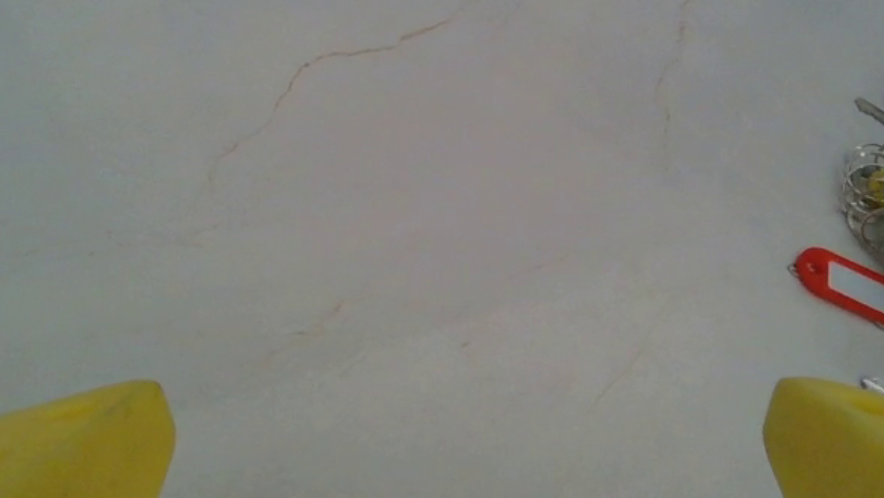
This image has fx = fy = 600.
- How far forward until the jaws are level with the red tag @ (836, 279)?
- 12.3 cm
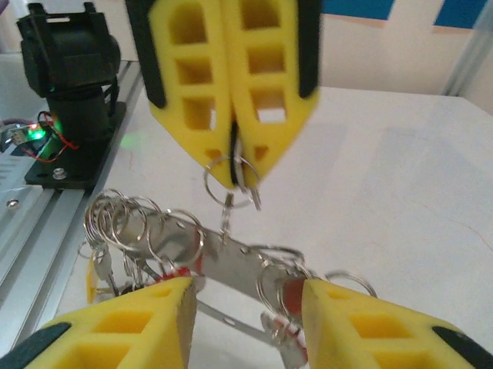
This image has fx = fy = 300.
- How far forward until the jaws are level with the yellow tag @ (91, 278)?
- 10.9 cm
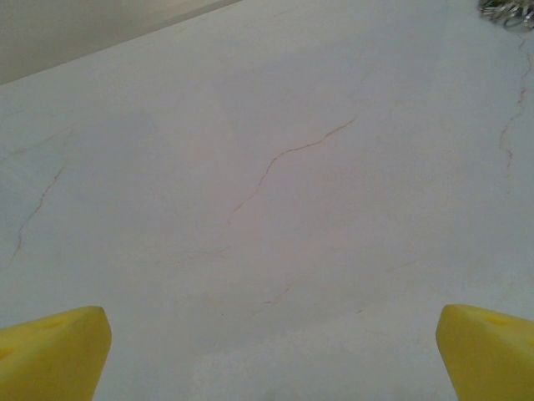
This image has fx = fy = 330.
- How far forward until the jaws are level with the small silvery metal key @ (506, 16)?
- 26.5 cm
